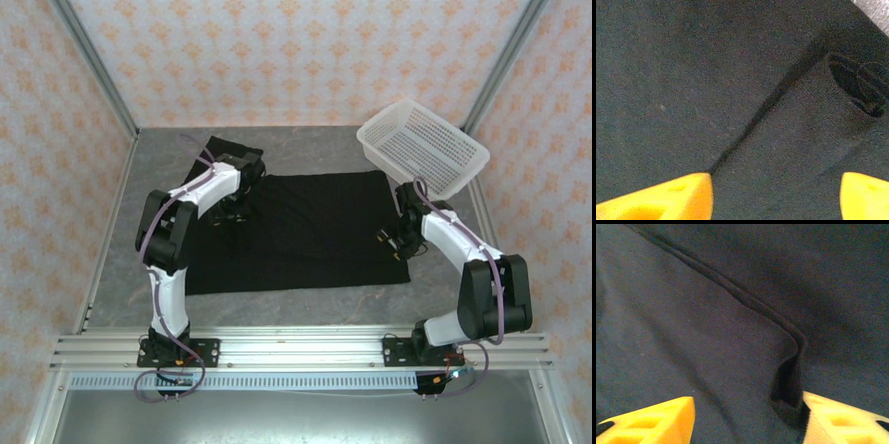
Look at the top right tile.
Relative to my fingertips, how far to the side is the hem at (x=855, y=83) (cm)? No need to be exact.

It comes to 3 centimeters to the right.

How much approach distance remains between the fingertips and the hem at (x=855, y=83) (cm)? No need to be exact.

Still 4 centimeters.

